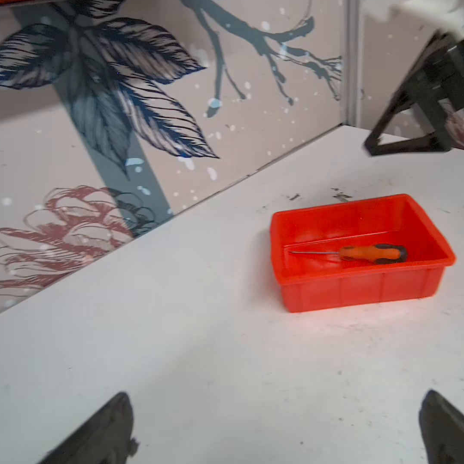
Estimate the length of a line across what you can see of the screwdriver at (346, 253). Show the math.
True size ≈ 12.7 cm
Edges: (306, 253), (407, 253)
Apparent size = 407 − 306 = 101 px
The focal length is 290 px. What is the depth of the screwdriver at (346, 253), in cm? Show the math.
Depth = focal length × true size ÷ apparent size = 290 × 12.7 ÷ 101 = 36.5 cm
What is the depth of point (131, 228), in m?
0.538
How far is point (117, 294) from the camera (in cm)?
41.2
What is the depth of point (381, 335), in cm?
31.0
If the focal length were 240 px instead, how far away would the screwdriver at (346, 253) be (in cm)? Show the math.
Depth = focal length × true size ÷ apparent size = 240 × 12.7 ÷ 101 = 30.2 cm
